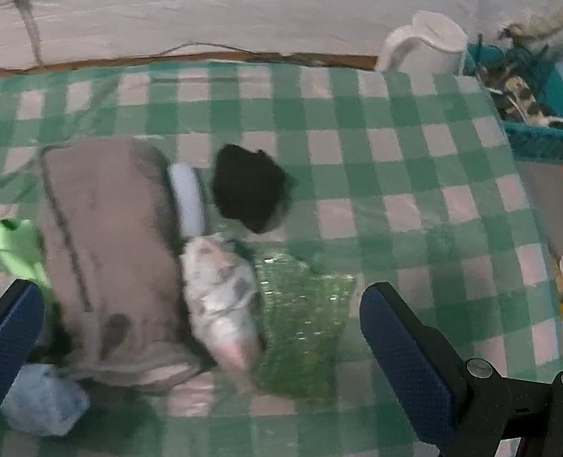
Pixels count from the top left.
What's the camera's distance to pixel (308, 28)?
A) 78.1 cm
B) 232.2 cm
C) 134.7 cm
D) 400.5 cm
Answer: A)
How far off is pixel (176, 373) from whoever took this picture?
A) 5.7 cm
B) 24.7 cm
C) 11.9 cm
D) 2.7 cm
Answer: B)
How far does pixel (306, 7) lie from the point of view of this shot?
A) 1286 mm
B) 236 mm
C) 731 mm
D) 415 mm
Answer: C)
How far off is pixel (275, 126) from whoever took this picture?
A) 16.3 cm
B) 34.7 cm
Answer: B)
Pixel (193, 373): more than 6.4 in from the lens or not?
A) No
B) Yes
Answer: B)
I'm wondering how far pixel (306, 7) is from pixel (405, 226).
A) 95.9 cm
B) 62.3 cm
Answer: B)
